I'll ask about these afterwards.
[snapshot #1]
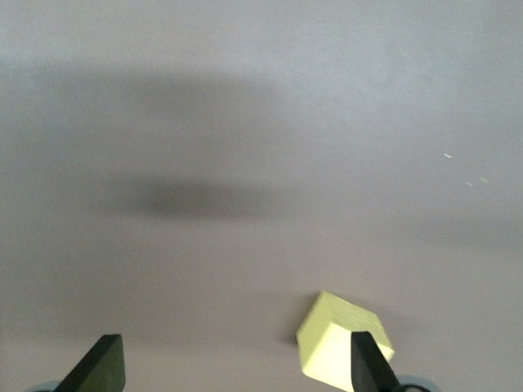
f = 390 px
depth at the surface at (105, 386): 13 cm
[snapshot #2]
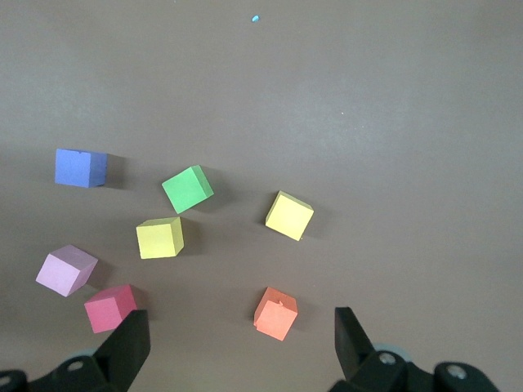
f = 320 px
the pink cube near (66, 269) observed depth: 55 cm
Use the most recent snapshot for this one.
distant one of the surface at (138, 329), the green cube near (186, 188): the green cube near (186, 188)
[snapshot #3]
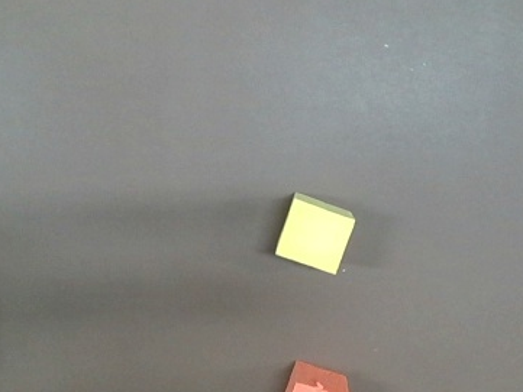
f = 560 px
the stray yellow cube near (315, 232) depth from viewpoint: 54 cm
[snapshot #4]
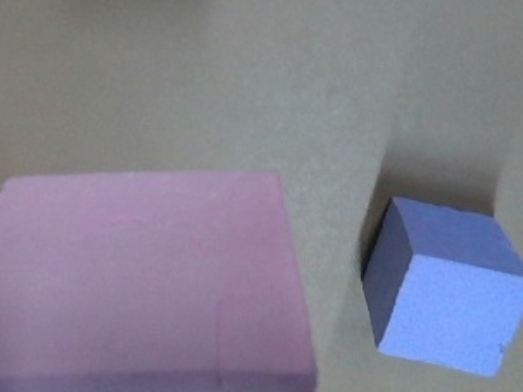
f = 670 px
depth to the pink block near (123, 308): 12 cm
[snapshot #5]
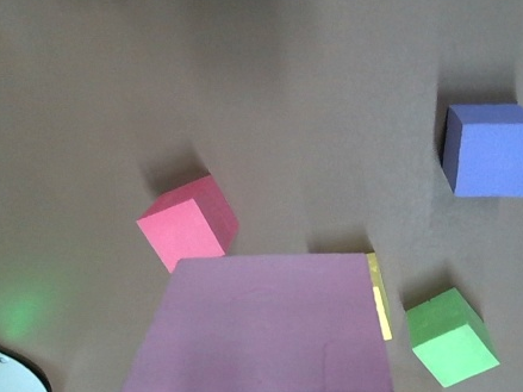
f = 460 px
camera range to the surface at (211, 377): 11 cm
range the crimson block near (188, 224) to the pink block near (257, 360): 29 cm
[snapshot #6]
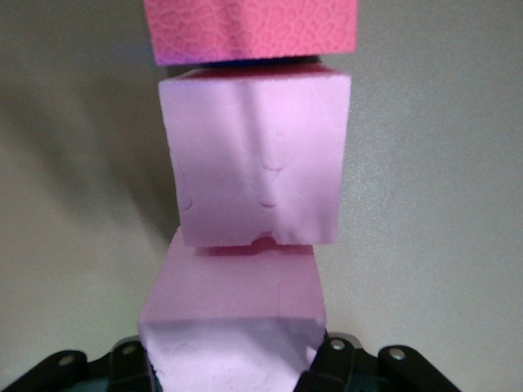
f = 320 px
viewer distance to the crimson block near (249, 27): 9 cm
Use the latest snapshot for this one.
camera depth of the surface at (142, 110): 16 cm
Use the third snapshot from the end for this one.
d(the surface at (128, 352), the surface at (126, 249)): 3 cm
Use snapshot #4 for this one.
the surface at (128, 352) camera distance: 12 cm
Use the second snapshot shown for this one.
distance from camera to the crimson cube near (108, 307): 57 cm
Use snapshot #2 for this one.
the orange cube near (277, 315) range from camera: 56 cm
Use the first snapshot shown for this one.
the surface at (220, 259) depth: 38 cm
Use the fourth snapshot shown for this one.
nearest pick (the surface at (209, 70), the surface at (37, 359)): the surface at (37, 359)
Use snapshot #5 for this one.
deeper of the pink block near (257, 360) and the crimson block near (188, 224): the crimson block
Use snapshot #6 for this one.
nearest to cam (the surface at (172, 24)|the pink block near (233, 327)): the surface at (172, 24)
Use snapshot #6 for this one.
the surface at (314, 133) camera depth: 10 cm
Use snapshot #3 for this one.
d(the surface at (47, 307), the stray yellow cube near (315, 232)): 32 cm
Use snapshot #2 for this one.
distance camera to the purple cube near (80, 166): 53 cm
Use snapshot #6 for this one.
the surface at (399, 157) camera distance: 17 cm
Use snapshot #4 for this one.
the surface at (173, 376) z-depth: 11 cm
